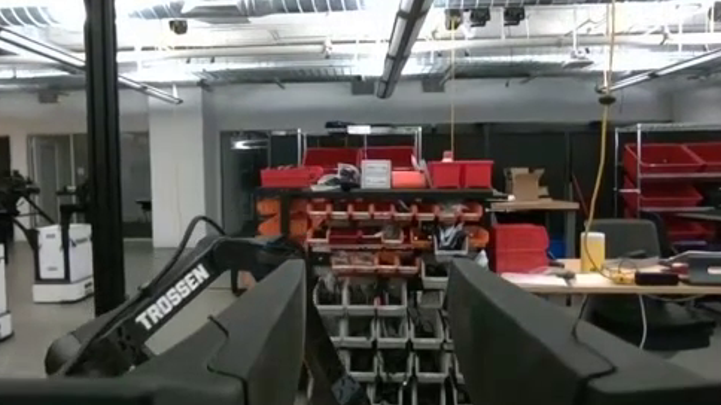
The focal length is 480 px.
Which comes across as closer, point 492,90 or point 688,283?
point 688,283

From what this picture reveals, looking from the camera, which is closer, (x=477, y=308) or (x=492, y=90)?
(x=477, y=308)

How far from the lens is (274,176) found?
8.959 feet

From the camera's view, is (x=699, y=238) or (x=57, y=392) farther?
(x=699, y=238)

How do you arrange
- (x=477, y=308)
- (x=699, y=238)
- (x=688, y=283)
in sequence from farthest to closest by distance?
(x=699, y=238) → (x=688, y=283) → (x=477, y=308)

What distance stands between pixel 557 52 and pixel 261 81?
3029 mm

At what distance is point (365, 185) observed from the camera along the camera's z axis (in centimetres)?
235.6

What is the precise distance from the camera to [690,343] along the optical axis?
2659 mm

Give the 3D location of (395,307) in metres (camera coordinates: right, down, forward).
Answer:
(0.163, 0.503, 2.338)

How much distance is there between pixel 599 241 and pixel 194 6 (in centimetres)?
330.9

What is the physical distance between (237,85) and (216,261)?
504.8 centimetres

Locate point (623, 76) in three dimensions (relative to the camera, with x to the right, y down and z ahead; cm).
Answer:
(267.2, -128.9, 505.6)

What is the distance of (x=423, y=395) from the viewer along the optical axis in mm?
2368

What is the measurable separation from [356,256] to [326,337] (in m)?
1.719

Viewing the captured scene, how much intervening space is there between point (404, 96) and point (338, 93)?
0.712m

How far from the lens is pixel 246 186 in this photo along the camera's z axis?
17.159 ft

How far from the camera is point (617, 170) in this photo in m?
4.789

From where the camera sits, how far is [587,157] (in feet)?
15.642

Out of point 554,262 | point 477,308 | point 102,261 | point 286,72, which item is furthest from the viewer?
point 286,72

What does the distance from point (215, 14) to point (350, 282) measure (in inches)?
105.74

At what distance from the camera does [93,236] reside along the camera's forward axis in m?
0.674

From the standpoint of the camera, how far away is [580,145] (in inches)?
188.85

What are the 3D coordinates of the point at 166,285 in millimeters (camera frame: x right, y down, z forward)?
(-219, 93, 527)
